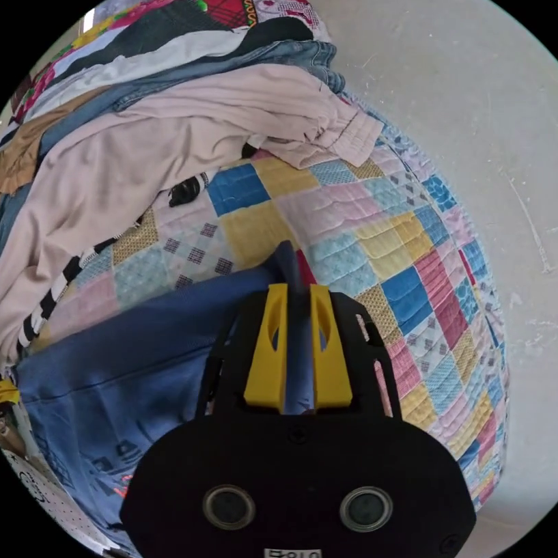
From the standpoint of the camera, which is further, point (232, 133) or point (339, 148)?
point (339, 148)

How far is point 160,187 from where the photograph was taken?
0.640 feet

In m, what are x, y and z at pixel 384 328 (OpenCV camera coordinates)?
(0.126, 0.059, 0.202)

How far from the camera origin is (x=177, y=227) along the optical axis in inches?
8.14

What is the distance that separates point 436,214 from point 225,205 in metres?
0.354

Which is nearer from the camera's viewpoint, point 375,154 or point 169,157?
point 169,157

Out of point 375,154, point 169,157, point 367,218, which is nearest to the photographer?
point 169,157

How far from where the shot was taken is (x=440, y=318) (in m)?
0.213

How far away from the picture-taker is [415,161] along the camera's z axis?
28.4 centimetres

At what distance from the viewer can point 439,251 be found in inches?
9.60

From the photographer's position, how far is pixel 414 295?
218 millimetres

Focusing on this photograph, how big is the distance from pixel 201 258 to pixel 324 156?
23.6 cm

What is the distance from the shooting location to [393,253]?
230 mm

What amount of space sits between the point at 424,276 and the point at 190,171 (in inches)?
13.67

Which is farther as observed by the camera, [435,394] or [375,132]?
[375,132]

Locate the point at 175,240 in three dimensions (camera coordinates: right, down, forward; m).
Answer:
(-0.120, -0.044, 0.202)

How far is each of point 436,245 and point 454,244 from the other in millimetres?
60

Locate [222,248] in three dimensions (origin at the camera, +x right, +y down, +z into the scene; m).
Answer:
(-0.062, -0.033, 0.206)

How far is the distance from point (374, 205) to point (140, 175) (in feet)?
1.016

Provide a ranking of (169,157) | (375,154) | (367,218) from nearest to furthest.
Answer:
(169,157), (367,218), (375,154)

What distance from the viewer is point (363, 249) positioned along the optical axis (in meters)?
0.226

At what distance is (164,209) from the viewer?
0.692 feet

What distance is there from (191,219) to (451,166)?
0.440 meters
